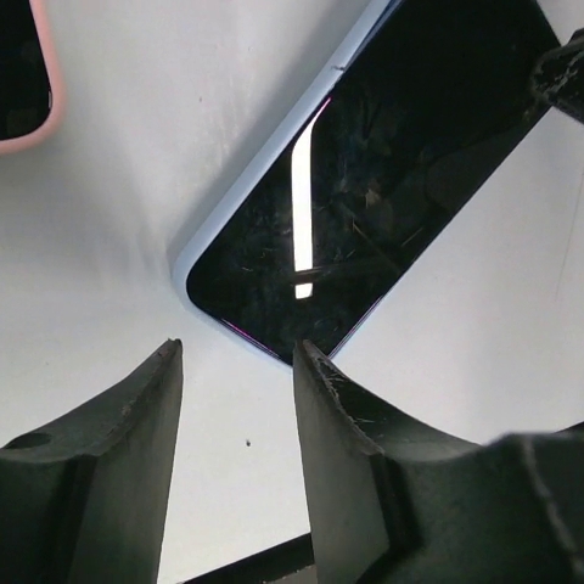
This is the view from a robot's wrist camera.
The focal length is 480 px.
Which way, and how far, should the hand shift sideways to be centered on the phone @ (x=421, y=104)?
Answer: right by 6.2 cm
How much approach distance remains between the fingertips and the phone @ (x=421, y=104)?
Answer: approximately 6.9 cm
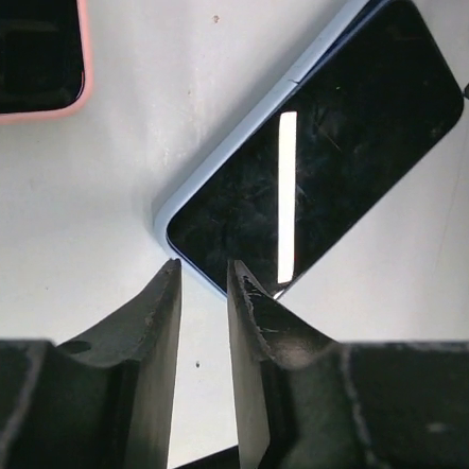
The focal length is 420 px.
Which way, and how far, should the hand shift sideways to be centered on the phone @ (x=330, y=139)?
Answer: right by 5.8 cm
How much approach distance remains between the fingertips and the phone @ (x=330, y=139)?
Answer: approximately 6.8 cm
